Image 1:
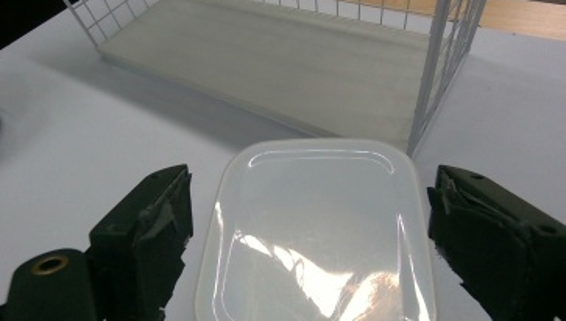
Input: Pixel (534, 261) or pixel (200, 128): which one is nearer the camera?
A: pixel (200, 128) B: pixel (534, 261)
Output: B
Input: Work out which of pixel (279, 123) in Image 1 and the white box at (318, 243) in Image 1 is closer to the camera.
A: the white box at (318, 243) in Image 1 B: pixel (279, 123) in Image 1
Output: A
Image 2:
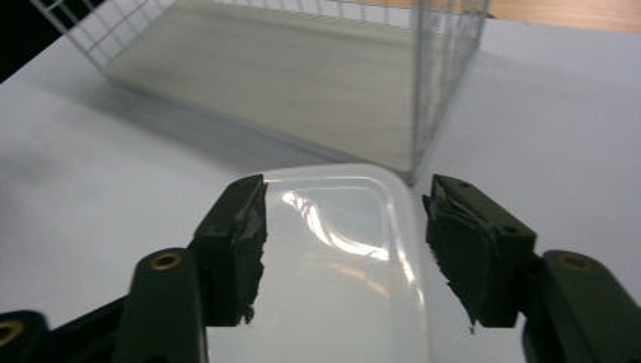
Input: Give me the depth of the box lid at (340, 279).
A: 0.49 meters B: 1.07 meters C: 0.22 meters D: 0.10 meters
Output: C
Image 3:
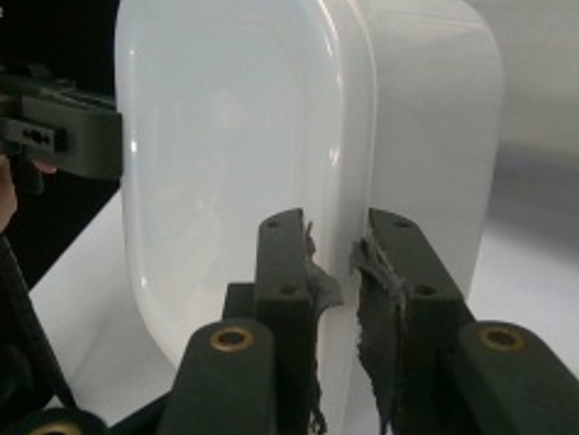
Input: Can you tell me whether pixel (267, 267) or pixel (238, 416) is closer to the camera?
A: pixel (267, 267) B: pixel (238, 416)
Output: B
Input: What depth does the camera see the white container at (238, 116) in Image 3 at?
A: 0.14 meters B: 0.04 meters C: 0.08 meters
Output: A
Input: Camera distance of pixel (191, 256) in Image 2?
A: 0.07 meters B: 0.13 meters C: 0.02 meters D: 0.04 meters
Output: A
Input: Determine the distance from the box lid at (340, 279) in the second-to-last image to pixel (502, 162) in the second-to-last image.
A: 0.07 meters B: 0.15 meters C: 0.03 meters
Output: B
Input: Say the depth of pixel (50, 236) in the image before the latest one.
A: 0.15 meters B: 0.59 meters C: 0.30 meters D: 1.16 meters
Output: C
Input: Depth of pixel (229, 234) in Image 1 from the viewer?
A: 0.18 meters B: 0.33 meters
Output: A
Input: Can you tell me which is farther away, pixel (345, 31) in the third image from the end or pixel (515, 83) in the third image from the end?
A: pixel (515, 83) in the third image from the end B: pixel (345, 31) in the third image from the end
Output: B
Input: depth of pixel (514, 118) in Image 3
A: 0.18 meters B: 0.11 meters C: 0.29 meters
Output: C
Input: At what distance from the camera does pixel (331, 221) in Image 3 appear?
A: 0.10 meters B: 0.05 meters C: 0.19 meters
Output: A
